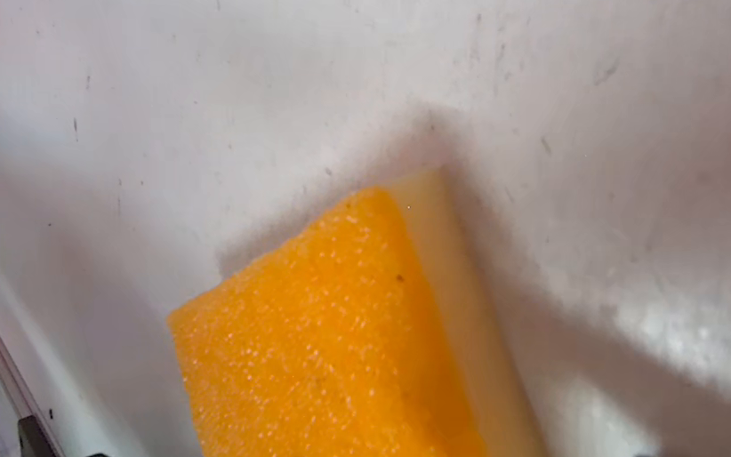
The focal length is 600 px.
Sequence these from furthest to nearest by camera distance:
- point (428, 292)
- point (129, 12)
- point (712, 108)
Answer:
point (129, 12) > point (428, 292) > point (712, 108)

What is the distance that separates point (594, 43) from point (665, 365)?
4.9 centimetres

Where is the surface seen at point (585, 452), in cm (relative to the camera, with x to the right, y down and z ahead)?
(4.0, 3.7, 10.7)

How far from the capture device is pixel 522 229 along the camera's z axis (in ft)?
0.349

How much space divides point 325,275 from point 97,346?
0.863ft

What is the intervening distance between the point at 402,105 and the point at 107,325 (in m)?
0.250

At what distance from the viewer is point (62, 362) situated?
420 mm

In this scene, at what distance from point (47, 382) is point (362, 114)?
0.416 meters

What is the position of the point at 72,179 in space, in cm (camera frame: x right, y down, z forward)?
(-14.4, -2.6, 32.8)

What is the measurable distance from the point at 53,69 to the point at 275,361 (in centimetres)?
24.0

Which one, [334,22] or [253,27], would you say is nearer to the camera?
[334,22]

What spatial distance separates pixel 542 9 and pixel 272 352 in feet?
0.313

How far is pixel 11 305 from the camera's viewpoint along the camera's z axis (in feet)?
1.728

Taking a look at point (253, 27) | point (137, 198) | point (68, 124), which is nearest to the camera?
point (253, 27)

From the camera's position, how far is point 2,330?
0.575m

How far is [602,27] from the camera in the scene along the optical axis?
0.277ft

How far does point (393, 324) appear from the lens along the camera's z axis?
0.111m

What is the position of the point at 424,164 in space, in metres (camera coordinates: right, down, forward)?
(0.013, -0.013, 0.122)

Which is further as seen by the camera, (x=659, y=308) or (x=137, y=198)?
(x=137, y=198)

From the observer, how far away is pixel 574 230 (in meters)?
0.098

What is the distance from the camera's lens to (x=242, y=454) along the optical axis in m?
0.171

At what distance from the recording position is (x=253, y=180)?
0.179 meters
